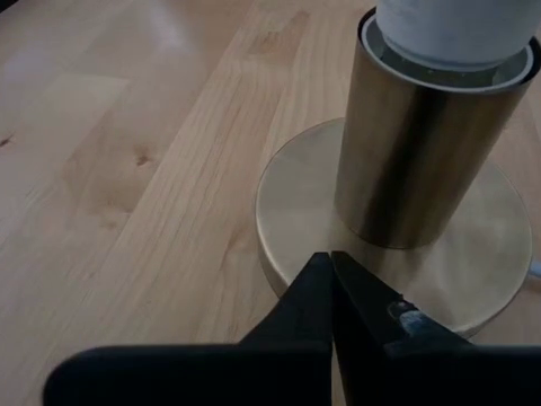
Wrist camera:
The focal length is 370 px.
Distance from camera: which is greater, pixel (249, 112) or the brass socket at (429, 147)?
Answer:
pixel (249, 112)
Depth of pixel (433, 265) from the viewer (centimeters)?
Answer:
10.5 cm
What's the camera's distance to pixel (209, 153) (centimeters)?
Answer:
17.2 cm
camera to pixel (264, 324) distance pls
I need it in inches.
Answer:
2.6 in
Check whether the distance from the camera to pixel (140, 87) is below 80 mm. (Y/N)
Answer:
N
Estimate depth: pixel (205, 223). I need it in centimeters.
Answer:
14.9 cm
